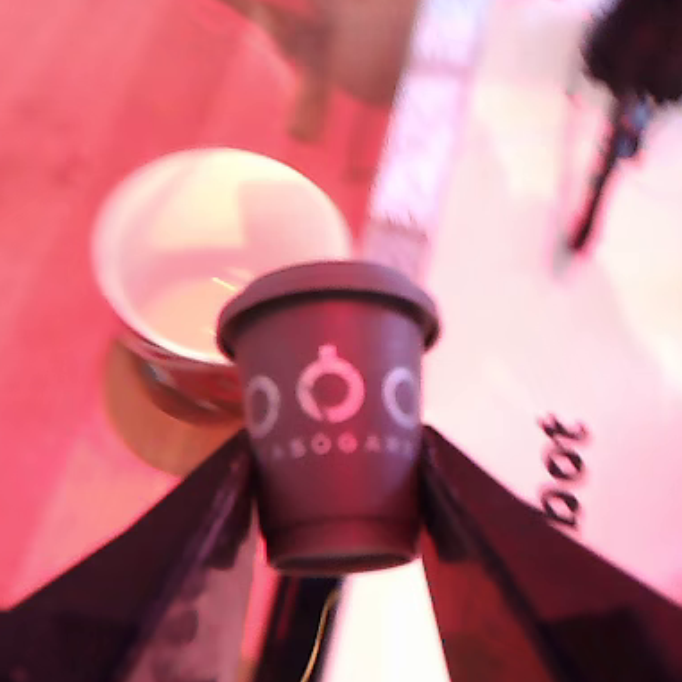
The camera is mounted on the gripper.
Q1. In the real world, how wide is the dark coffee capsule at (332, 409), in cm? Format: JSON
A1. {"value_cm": 2.4}

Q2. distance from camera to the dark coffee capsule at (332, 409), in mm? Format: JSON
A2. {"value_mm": 107}

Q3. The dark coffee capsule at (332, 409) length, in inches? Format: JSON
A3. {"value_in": 1.6}

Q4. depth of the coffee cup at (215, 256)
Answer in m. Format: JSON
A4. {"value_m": 0.315}

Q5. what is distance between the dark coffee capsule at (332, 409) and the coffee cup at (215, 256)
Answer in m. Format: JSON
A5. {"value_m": 0.212}

